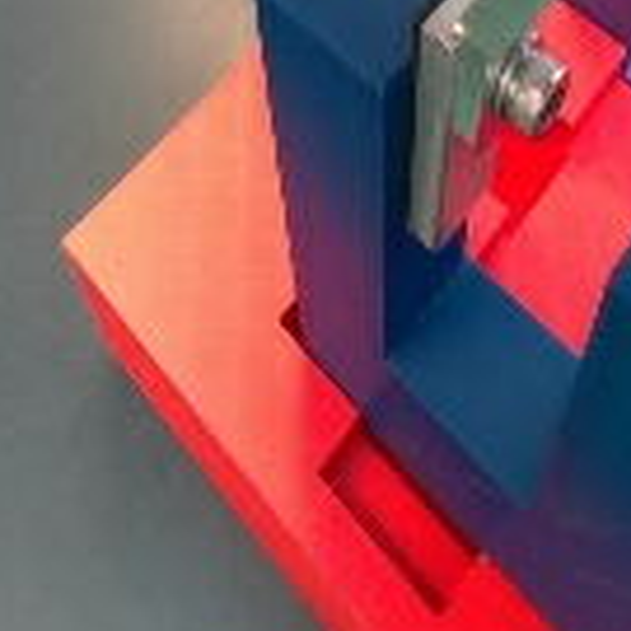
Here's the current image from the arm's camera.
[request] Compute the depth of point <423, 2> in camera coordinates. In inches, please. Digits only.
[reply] 4.8
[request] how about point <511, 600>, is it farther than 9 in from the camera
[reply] Nope.
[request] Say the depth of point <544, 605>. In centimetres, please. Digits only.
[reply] 16.9
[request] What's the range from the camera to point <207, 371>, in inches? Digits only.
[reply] 8.0
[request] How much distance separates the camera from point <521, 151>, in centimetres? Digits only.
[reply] 25.4
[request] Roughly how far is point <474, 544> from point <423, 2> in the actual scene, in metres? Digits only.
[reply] 0.112
